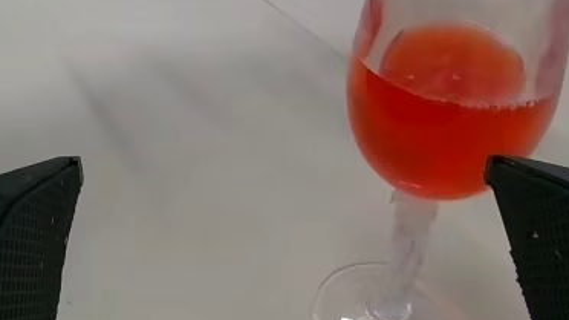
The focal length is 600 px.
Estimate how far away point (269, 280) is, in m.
0.289
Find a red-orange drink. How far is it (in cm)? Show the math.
Pixel: (441, 106)
Opposite edges: (368, 159), (511, 49)
Span in the image = sqrt((511 - 368)**2 + (159 - 49)**2) = 180 px
Actual span ~ 5.7 cm
Depth = focal length * actual span / span in the image = 600 * 5.7 / 180 = 19.0 cm
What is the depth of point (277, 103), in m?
0.422
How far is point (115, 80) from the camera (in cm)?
44.1
